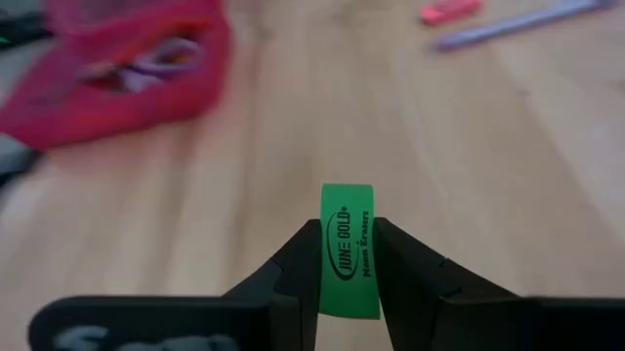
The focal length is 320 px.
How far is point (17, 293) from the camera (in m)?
0.213
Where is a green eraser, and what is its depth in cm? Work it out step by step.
Pixel: (349, 248)
Opposite edges: (350, 183), (350, 318)
Apparent span = 318 - 183 = 135 px
True span: about 4.5 cm
Depth = focal length * true span / apparent span = 320 * 4.5 / 135 = 10.7 cm
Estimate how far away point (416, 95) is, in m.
0.225
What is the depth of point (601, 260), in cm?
14.1
